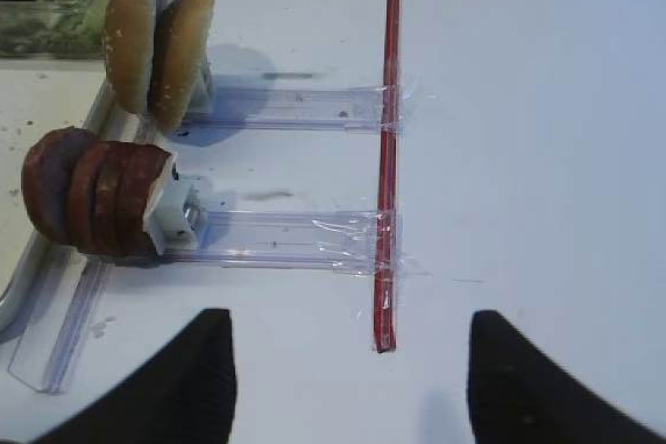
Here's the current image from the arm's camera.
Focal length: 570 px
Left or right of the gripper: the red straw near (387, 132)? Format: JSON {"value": "right"}
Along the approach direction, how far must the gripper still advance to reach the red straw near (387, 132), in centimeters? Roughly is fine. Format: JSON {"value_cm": 26}
